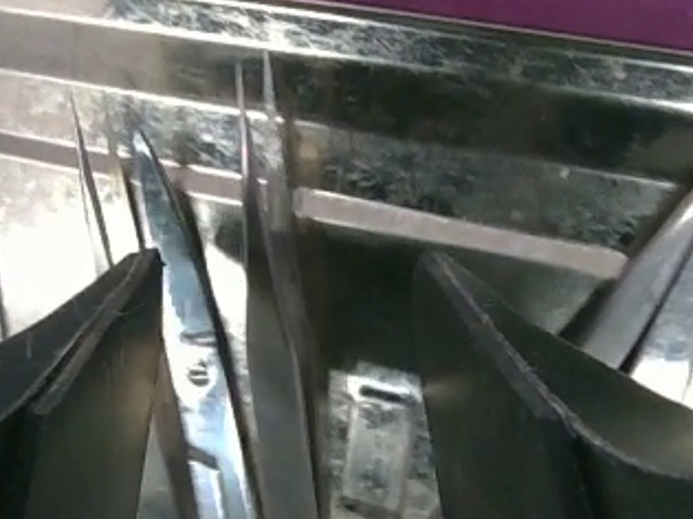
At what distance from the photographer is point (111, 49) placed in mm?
155

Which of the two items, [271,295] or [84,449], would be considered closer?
[84,449]

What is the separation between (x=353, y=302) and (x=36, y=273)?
6.6cm

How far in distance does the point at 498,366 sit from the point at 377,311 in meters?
0.065

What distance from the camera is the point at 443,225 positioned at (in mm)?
152

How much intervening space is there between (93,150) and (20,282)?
35 millimetres

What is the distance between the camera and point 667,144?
0.138 m

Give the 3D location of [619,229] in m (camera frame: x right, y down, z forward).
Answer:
(0.044, -0.005, 0.145)

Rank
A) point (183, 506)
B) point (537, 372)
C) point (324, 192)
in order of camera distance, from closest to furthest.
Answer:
point (537, 372) → point (324, 192) → point (183, 506)

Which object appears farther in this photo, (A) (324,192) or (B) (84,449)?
(A) (324,192)

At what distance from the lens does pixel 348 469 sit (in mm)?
171

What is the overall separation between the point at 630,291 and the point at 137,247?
0.296ft

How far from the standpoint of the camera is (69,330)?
10.4cm

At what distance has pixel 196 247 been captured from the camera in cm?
16.4

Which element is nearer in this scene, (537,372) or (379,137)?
(537,372)

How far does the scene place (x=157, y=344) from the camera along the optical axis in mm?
143

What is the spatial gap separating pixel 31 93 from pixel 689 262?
0.400ft

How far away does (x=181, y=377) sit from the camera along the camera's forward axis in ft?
0.569

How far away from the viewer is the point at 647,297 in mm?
147

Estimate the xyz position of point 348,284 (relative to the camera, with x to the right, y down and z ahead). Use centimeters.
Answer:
(0.0, 0.4, 15.9)

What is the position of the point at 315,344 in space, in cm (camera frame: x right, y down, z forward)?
(-0.6, 1.6, 16.4)

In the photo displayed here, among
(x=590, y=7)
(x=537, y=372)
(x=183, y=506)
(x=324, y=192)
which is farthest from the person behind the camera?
(x=183, y=506)

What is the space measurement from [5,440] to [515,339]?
0.058 meters
